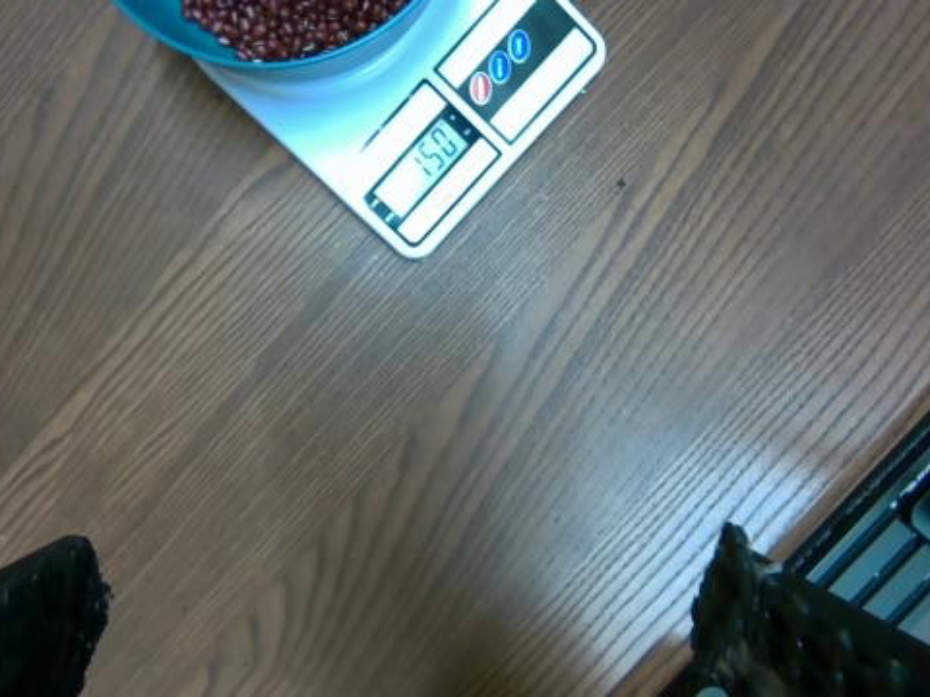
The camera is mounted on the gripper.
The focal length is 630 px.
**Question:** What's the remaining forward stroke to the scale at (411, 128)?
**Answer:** 27.4cm

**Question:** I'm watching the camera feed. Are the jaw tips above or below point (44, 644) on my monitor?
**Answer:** Above

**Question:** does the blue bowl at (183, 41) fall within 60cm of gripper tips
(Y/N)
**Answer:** Y

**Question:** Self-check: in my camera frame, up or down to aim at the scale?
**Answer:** Up

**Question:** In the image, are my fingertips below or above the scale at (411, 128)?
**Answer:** Below

